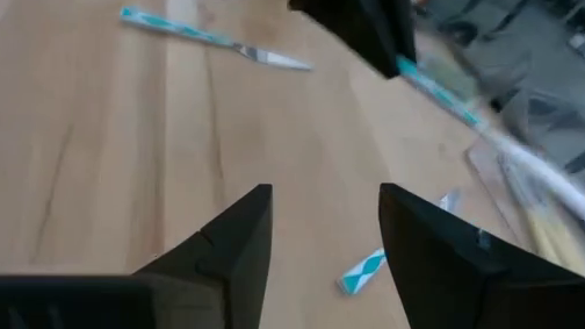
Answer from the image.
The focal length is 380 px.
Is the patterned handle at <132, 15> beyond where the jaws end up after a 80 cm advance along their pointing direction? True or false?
False.
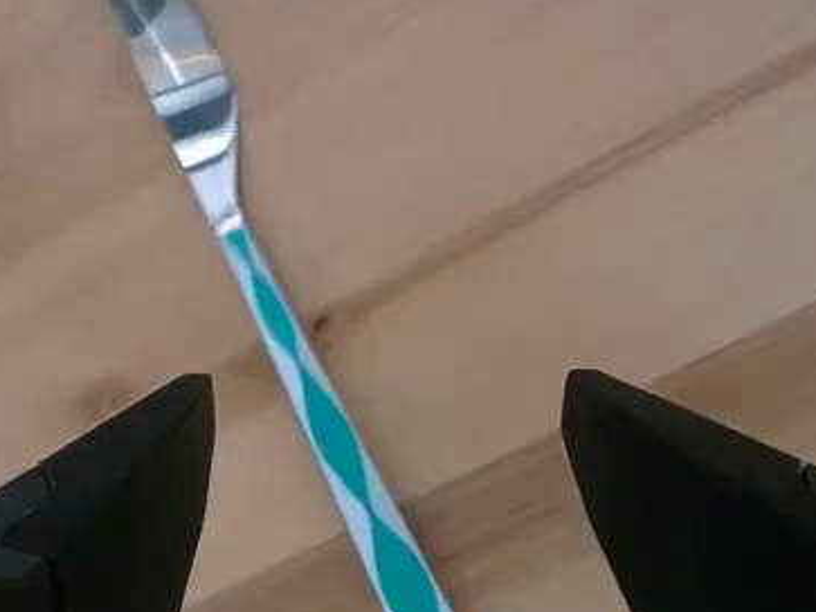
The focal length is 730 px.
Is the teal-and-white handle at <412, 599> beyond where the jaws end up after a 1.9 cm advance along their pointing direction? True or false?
True.
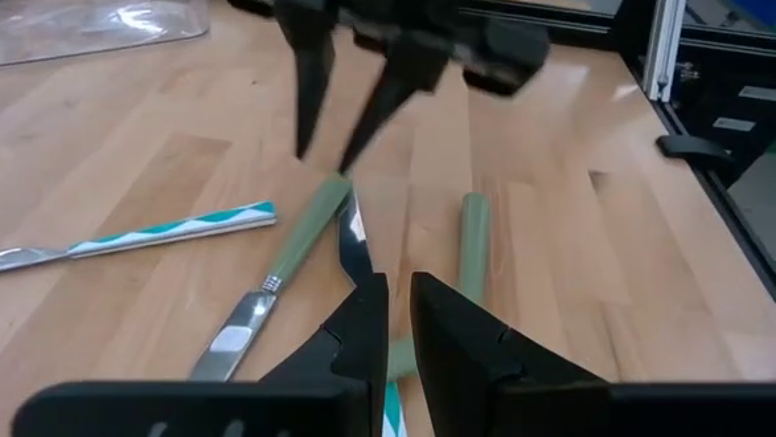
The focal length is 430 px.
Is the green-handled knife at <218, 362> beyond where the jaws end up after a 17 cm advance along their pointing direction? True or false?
False.
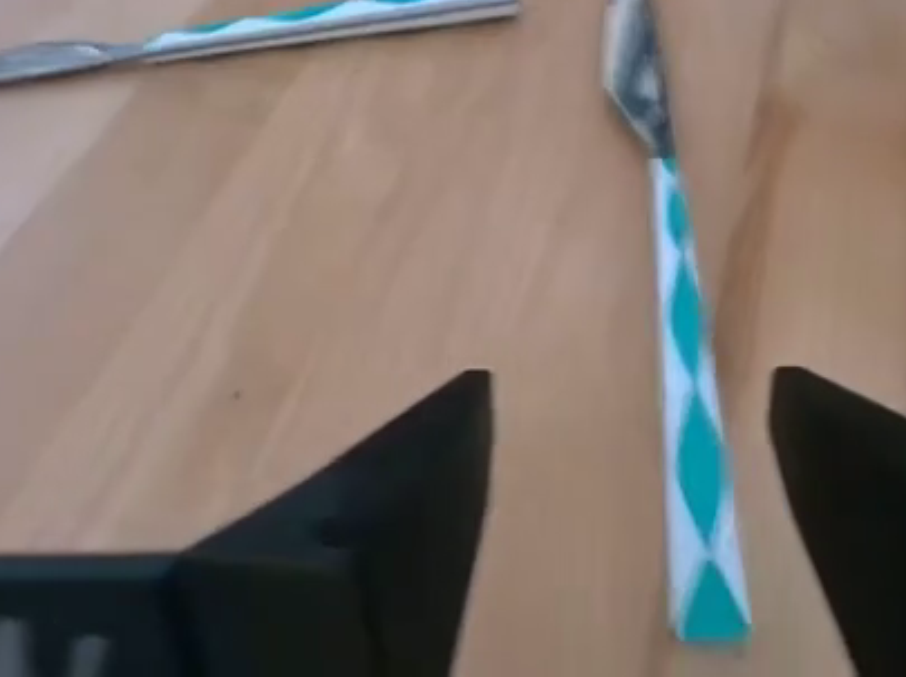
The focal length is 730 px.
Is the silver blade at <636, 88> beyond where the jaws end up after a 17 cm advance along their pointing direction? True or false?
False.
